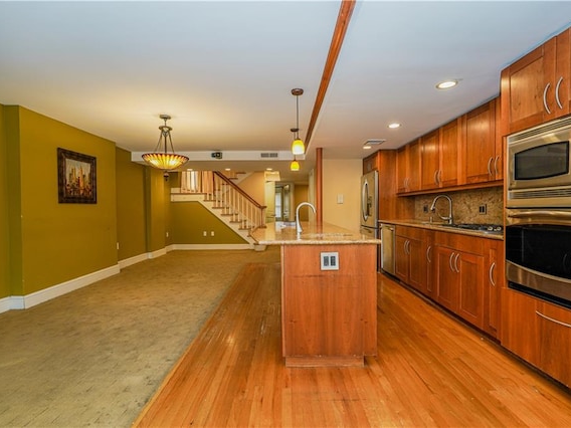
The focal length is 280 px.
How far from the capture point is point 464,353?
7.01 feet

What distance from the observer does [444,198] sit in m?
3.96

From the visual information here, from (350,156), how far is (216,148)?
2.59 m

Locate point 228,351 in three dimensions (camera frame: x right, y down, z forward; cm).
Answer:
(-45, 109, 222)

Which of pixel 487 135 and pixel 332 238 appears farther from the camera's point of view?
pixel 487 135

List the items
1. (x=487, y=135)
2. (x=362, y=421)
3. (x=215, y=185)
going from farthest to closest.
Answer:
(x=215, y=185) > (x=487, y=135) > (x=362, y=421)

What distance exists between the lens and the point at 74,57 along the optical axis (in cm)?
217

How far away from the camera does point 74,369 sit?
203cm

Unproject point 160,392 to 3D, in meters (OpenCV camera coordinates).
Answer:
(-0.76, 1.09, 1.71)

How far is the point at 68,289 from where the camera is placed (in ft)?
12.8

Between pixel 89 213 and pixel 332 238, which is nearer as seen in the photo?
pixel 332 238

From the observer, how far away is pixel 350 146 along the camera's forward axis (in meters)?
4.51

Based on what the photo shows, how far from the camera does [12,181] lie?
10.7 ft

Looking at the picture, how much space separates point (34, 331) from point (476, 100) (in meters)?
4.84

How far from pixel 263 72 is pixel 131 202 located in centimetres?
466

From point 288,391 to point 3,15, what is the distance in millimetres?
2879

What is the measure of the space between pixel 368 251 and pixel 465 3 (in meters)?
1.53

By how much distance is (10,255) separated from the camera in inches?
129

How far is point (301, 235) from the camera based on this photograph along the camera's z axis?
230cm

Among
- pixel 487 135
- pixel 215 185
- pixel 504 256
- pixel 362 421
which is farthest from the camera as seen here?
pixel 215 185

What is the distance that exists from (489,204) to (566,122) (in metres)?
1.68

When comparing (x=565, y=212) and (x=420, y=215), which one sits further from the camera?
(x=420, y=215)

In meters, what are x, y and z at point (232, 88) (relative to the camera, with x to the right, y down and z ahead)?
(-0.51, -1.22, 2.74)
